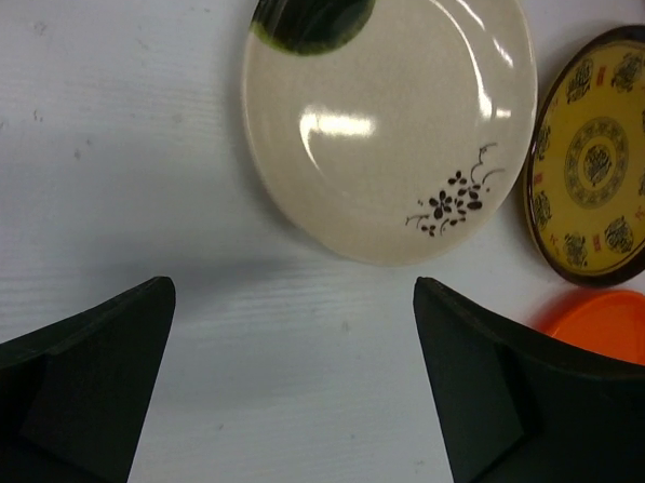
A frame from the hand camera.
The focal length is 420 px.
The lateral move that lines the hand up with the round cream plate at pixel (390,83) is 1.8 inches to the right.
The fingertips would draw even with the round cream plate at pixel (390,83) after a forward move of 4.0 inches.
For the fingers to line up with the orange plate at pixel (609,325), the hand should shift 7.9 inches to the right.
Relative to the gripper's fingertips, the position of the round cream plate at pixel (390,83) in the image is higher.
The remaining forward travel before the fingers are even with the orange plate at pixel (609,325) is 1.8 inches.
